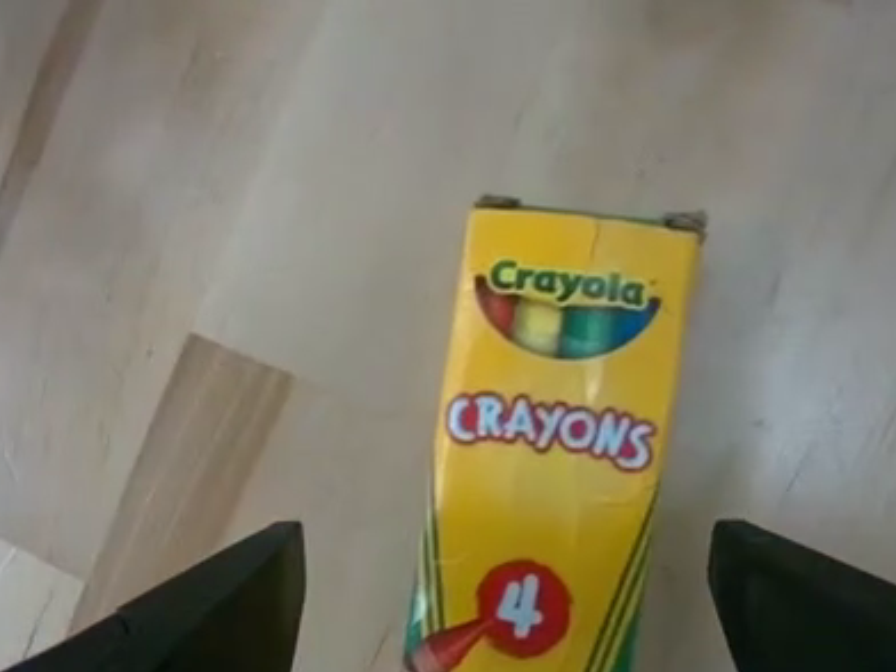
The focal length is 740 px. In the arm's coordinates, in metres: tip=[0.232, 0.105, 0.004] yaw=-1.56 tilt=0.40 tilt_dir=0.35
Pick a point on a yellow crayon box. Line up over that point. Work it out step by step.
Yellow crayon box: pixel (554, 492)
Going straight down, the gripper lands at: (515, 543)
Offset right in the image ≈ 0.006 m
Offset up in the image ≈ 0.008 m
Image right, in the arm's axes = (cos(yaw), sin(yaw)) = (cos(-1.56), sin(-1.56)) = (0.011, -1.000)
Image up, in the arm's axes = (-sin(yaw), cos(yaw)) = (1.000, 0.011)
Move = offset right × image right + offset up × image up = 0.006 × (0.011, -1.000) + 0.008 × (1.000, 0.011) = (0.008, -0.006) m
New position = tip + move = (0.232, 0.105) + (0.008, -0.006) = (0.240, 0.099) m
Distance to move = √(0.008² + (-0.006)²) = 0.010 m
Lined up already (within 0.02 m)? 0.010 < 0.02, so yes
